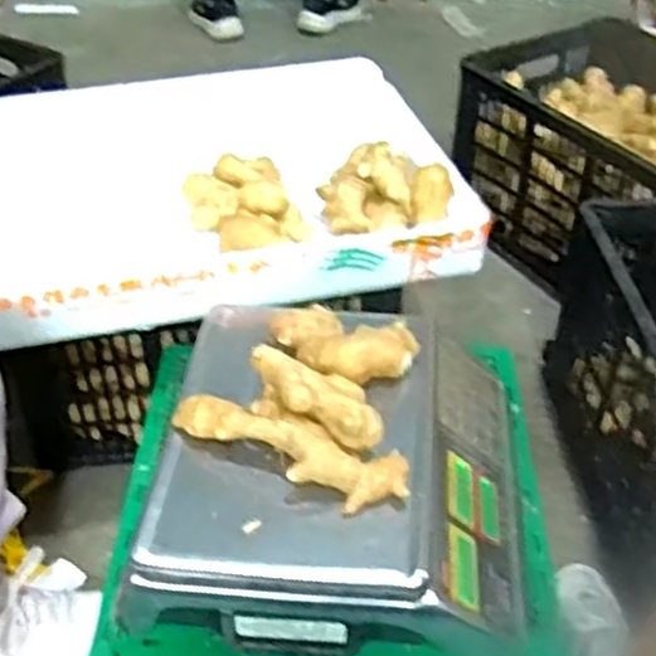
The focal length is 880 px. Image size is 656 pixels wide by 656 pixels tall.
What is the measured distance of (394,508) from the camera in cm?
68.2

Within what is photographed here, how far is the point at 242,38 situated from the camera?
228.2 cm

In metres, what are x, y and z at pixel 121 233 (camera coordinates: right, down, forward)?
(-0.227, -0.102, 0.972)

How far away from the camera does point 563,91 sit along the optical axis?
156.1 cm

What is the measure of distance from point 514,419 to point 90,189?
547mm

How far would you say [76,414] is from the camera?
1.12 metres

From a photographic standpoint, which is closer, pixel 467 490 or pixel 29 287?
pixel 467 490

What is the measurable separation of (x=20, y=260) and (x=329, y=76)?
0.52 meters

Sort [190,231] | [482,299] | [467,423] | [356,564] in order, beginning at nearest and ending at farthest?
[356,564]
[467,423]
[190,231]
[482,299]

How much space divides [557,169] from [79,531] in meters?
0.90

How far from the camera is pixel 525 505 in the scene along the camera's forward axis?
82.2 cm

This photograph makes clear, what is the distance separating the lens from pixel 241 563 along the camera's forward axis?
0.65 metres

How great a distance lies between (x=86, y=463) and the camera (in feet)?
3.84

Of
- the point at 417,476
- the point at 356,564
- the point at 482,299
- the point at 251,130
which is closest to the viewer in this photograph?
the point at 356,564

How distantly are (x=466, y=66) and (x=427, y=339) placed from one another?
0.76 metres

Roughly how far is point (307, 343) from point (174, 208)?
308 mm

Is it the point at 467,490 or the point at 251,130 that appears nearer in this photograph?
the point at 467,490

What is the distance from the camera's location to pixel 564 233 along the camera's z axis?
146.1cm

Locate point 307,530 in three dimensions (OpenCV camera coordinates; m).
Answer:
(-0.016, 0.156, 0.666)

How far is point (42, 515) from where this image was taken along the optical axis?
1.09 meters

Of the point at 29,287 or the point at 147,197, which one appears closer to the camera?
the point at 29,287

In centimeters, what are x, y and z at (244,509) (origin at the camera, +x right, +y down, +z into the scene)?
(-6.6, 14.3, 68.3)

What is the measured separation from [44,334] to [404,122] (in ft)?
1.84
